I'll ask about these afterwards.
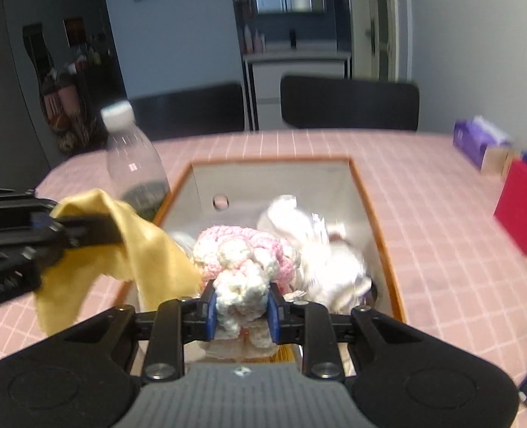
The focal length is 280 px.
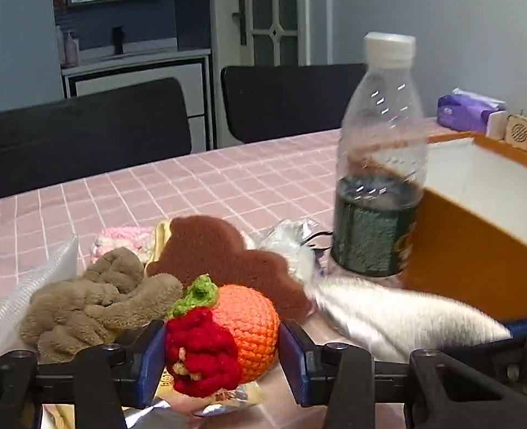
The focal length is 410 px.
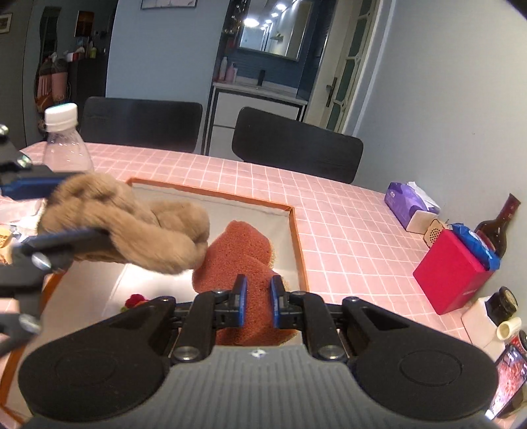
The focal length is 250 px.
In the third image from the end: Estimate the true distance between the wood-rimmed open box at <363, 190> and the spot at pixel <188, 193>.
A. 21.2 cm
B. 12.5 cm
A
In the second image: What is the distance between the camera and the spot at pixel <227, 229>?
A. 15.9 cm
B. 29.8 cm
B
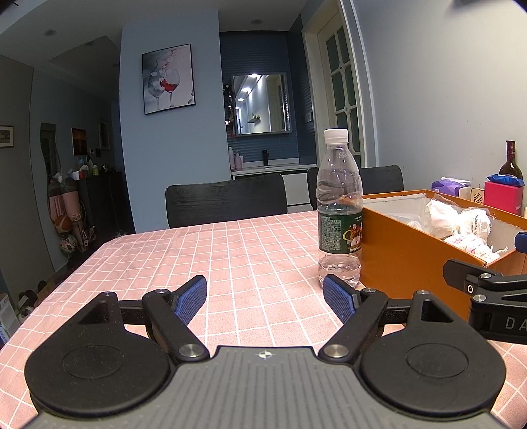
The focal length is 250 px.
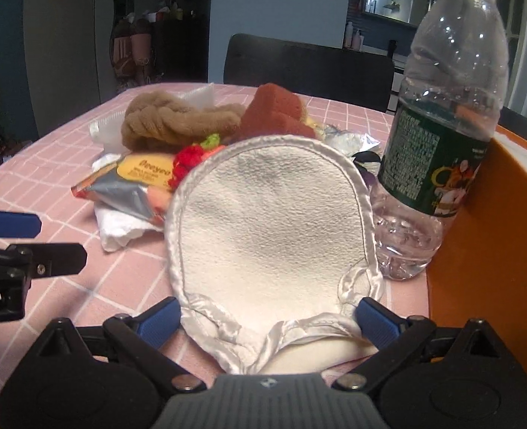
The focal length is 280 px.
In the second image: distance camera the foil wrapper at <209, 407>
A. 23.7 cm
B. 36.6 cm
A
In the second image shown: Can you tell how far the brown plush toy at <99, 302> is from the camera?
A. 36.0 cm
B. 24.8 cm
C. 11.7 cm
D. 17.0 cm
B
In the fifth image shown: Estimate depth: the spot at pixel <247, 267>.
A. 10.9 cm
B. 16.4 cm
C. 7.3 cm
B
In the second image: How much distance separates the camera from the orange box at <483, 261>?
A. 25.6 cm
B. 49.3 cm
A
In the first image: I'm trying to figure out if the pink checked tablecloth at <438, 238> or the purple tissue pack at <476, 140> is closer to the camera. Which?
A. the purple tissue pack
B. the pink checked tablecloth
B
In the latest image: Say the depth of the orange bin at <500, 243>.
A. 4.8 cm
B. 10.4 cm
B
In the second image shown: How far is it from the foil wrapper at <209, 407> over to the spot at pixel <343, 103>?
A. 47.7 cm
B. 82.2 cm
B
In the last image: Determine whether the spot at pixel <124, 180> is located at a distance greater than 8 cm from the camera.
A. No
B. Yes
B
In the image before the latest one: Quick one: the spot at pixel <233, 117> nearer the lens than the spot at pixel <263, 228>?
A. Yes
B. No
B
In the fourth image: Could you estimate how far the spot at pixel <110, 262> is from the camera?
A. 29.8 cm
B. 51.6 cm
B
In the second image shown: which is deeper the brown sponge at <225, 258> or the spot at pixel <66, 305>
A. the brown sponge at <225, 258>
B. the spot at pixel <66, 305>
A
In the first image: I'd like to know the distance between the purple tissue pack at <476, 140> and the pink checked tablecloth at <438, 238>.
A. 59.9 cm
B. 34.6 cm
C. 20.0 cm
B
